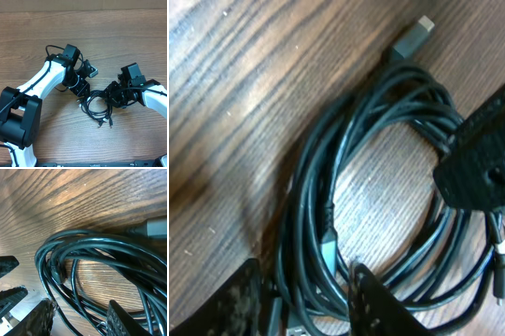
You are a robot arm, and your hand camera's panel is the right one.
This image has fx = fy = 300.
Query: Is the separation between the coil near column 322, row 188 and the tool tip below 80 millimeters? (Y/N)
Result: Y
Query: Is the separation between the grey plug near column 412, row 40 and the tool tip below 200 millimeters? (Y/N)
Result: Y
